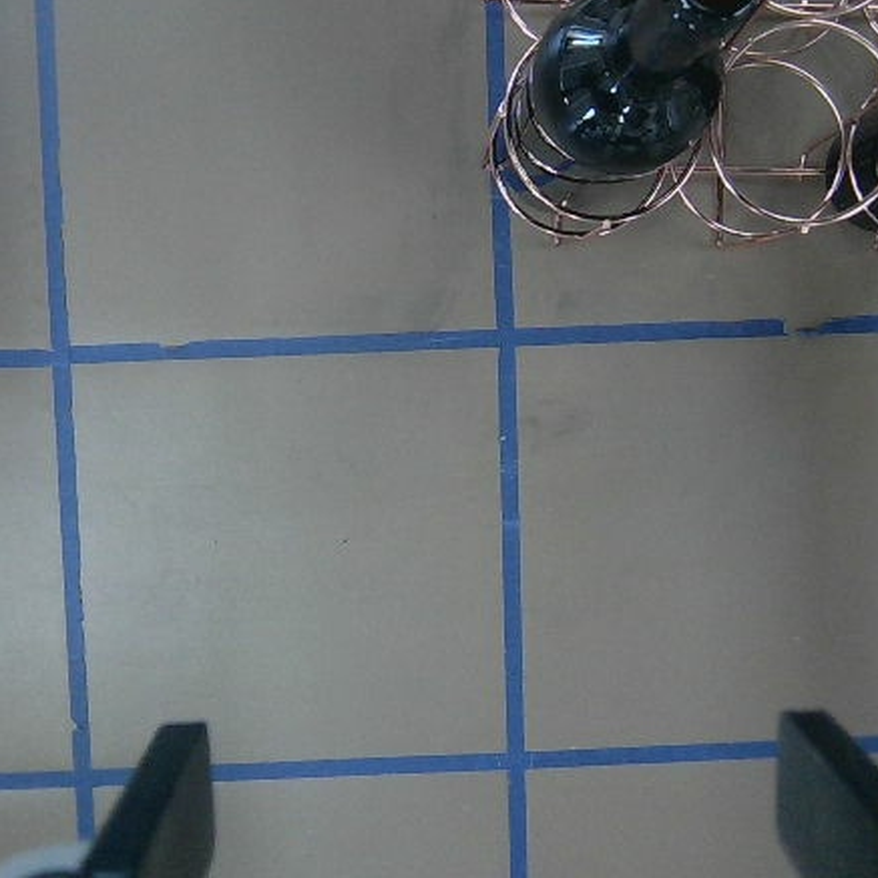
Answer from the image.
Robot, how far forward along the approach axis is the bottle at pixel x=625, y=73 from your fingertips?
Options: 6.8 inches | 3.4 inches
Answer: 6.8 inches
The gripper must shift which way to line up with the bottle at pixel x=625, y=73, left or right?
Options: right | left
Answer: right
